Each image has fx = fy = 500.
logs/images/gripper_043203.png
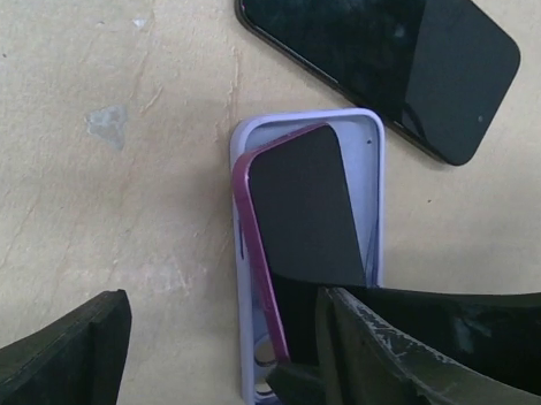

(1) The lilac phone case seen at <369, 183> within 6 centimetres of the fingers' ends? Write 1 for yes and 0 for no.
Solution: 0
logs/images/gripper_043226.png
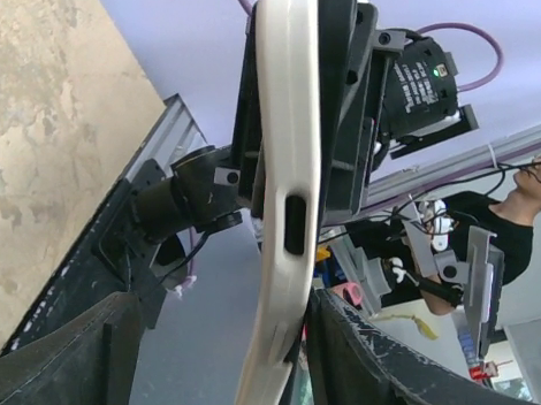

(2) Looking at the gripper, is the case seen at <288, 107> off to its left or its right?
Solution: right
